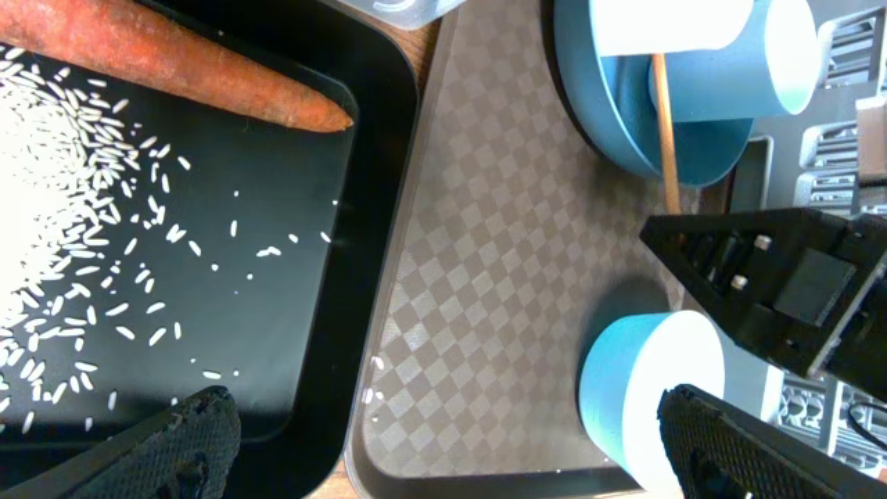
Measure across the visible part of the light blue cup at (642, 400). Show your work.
Actual size ≈ 10.4 cm
Edge pixels: (614, 460), (685, 311)
Size in the image = √((685 − 614)² + (460 − 311)²) = 165 px
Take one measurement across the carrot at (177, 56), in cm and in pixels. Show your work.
Actual size ≈ 2.3 cm
Edge pixels: (167, 91), (186, 29)
Size in the image = √((186 − 167)² + (91 − 29)²) = 65 px
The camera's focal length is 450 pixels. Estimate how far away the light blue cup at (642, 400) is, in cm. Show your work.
Depth = focal length × actual size / size in the image = 450 × 10.4 / 165 = 28.4 cm
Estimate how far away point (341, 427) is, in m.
0.176
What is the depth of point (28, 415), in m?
0.150
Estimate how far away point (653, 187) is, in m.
0.345
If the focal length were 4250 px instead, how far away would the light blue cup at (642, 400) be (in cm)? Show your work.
Depth = focal length × actual size / size in the image = 4250 × 10.4 / 165 = 267.9 cm
